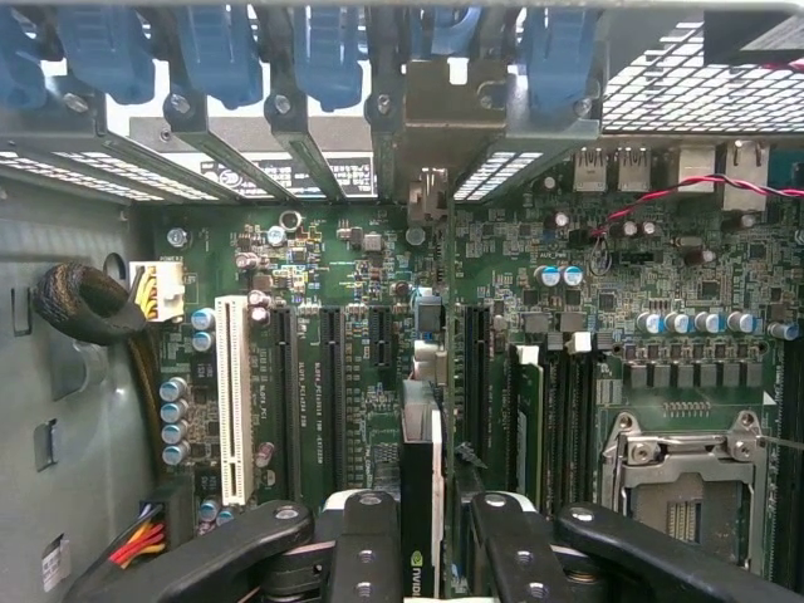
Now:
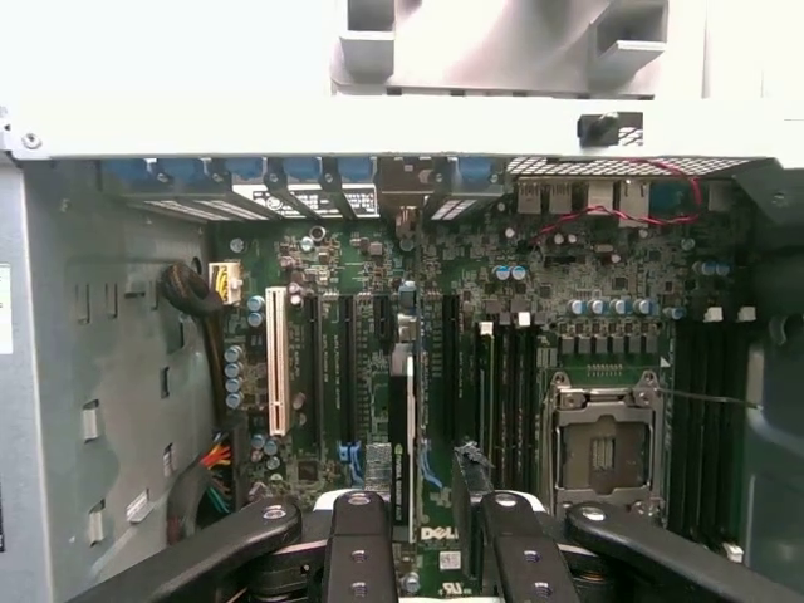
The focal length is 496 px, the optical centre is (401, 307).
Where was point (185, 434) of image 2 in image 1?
[90, 513]
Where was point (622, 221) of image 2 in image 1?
[730, 199]
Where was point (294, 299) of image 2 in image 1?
[257, 313]
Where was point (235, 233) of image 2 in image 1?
[175, 220]
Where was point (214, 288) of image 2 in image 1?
[134, 298]
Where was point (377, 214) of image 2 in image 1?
[374, 193]
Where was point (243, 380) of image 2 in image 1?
[188, 424]
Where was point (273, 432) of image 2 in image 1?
[227, 500]
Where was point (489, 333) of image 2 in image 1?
[533, 361]
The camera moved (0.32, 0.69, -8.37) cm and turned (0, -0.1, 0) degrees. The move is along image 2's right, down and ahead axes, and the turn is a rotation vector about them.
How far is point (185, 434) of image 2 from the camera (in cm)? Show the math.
Match in image 1: (90, 513)
Lens distortion: small
With the camera's turn undone = (90, 513) rotated by (0, 0.1, 0) degrees = (91, 513)
Shift in x = 91 - 185 = -94 px
Pixels from centre = 91 - 401 = -310 px
Depth = (focal length * move right - pixels from centre * move ahead) / shift = (496 * 0.32 - (-310) * (-8.37)) / (-94) = (158.72 - 2594.7) / (-94) = -2435.98 / (-94) = 25.9 cm
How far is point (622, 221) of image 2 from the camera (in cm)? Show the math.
Match in image 1: (730, 199)
Lens distortion: small
With the camera's turn undone = (730, 199) rotated by (0, 0.1, 0) degrees = (731, 199)
Shift in x = 731 - 622 = 109 px
Pixels from centre = 731 - 401 = 330 px
Depth = (focal length * move right - pixels from centre * move ahead) / shift = (496 * 0.32 - 330 * (-8.37)) / 109 = (158.72 - (-2762.1)) / 109 = 2920.82 / 109 = 26.8 cm
